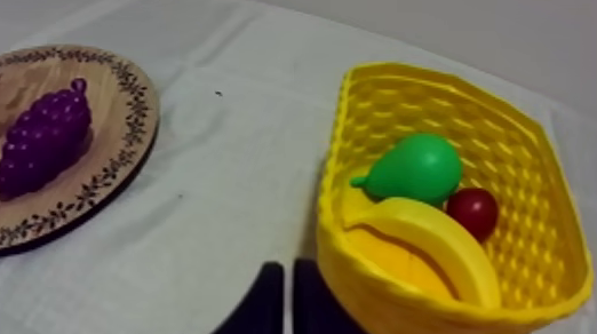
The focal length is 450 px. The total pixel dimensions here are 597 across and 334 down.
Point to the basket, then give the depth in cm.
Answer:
(437,323), 20.0 cm

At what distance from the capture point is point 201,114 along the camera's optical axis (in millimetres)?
431

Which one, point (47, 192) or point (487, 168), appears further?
point (487, 168)

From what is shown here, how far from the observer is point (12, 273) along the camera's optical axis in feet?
0.880

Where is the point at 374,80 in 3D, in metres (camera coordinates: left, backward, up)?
(-0.059, -0.342, 0.068)

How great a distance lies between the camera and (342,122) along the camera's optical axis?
0.887 ft

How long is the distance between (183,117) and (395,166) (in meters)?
0.207

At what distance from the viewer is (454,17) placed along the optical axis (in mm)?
592

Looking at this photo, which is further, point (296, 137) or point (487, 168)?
point (296, 137)

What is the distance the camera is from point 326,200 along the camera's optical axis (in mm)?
223

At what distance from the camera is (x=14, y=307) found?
0.251m

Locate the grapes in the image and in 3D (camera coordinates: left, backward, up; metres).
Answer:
(42, 141), at (0.205, -0.315, 0.021)

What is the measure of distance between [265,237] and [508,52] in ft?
1.568

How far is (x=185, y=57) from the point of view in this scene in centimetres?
50.6

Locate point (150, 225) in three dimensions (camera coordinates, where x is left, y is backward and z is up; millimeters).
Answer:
(113, -325, -45)

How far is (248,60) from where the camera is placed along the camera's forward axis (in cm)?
52.0

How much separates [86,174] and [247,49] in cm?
27.4

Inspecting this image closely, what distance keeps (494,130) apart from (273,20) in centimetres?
37.2

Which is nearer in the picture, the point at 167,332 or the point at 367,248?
the point at 167,332
